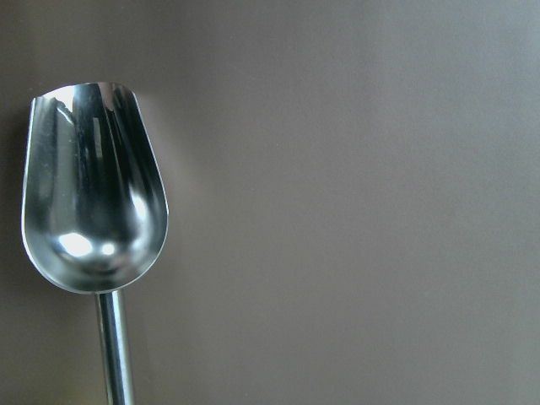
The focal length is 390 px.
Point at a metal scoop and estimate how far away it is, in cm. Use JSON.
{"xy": [96, 213], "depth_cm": 27.8}
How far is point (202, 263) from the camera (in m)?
0.314
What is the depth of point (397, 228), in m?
0.323
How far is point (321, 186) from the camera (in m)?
0.312
